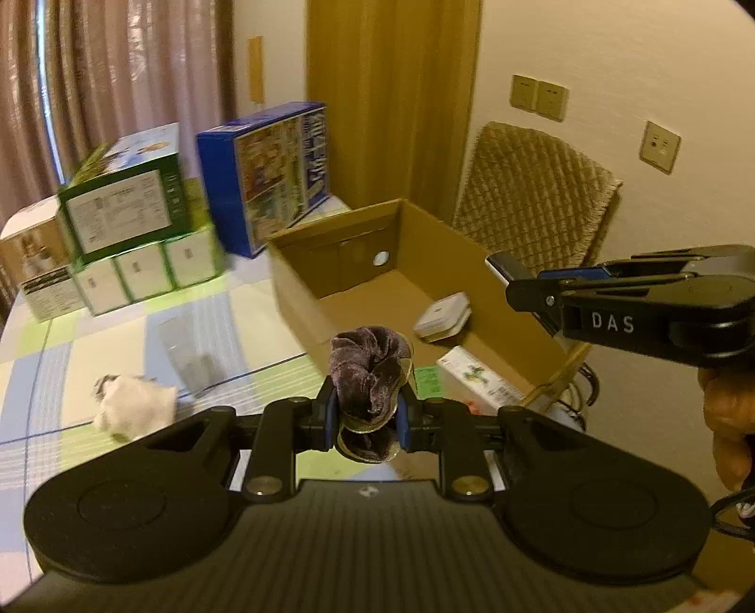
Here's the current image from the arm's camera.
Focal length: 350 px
In terms of the image's left and right, which way does the white case near (x=444, y=316) go to reach the cardboard box near (x=302, y=287)? Answer: Left.
left or right: which way does the printed packet near (x=477, y=375) go to reach the cardboard box near (x=302, y=287)? Answer: Left.
Given a maximum jaw aperture of 4 centimetres, is the white case near (x=444, y=316) too wide to be grasped between the jaws? Answer yes or no. Answer: Yes.
